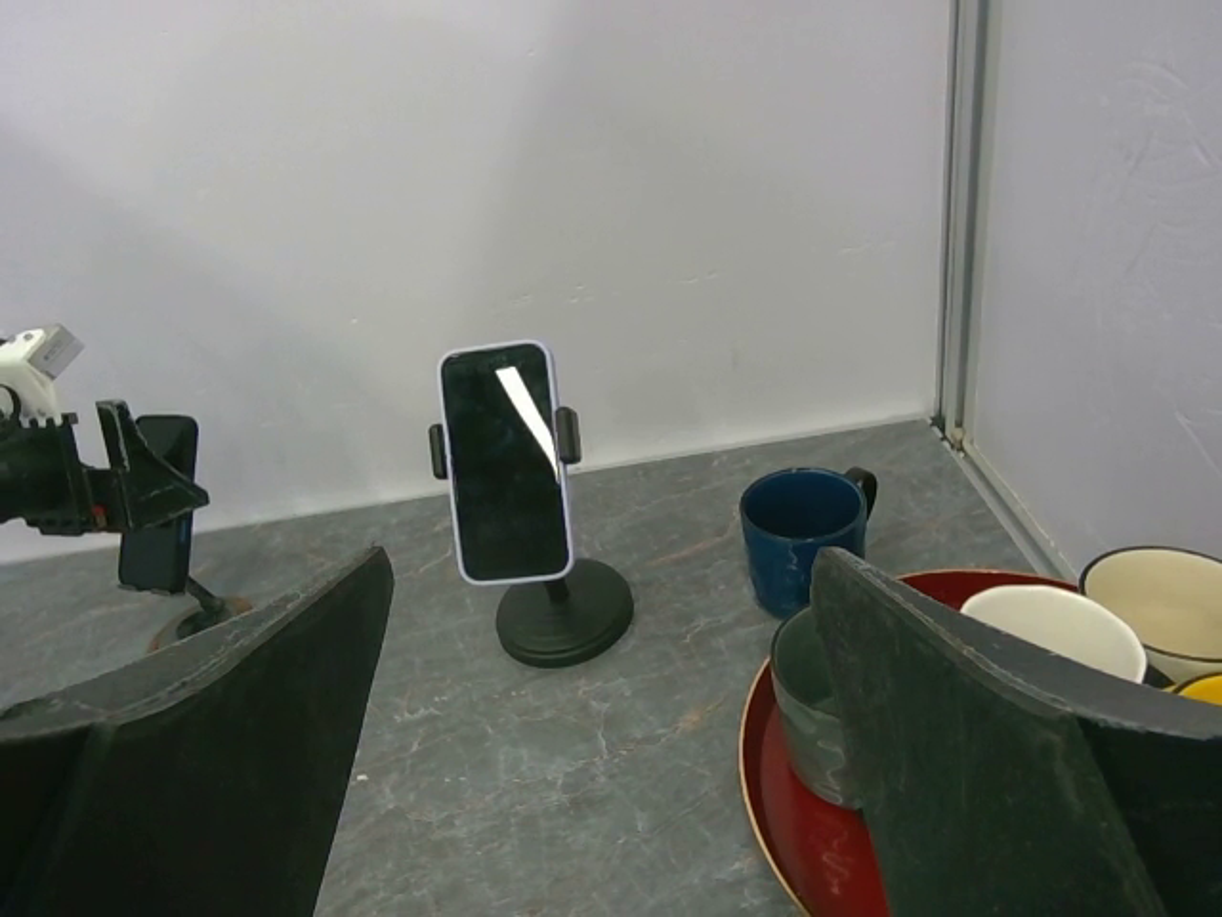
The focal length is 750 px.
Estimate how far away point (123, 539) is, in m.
0.637
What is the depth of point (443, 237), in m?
0.706
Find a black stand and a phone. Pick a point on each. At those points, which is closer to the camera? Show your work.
Black stand: at (562, 621), depth ≈ 58.2 cm
Phone: at (499, 390), depth ≈ 46.3 cm
Depths: 46.3 < 58.2
Answer: phone
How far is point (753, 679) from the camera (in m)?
0.519
